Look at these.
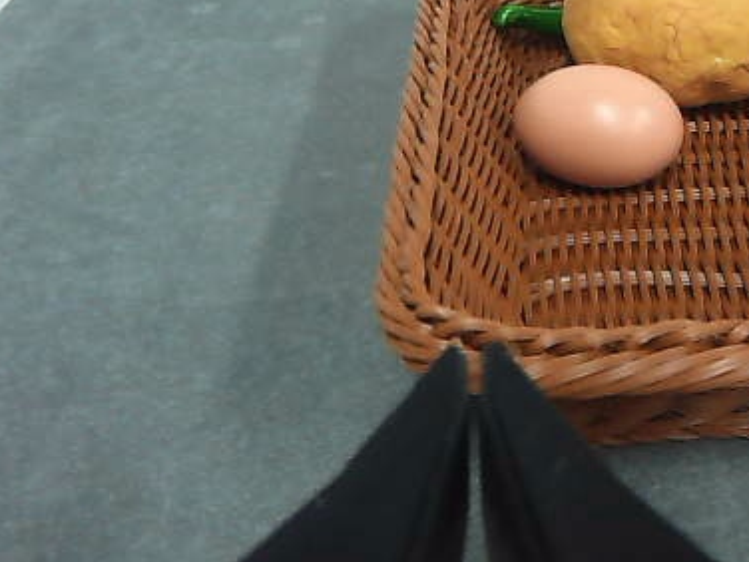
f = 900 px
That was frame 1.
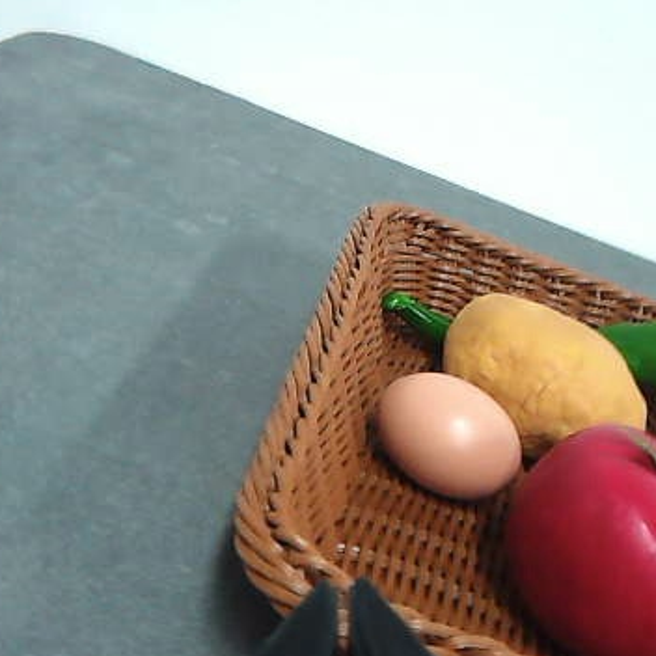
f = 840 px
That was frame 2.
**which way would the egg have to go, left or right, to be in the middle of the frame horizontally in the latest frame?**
left

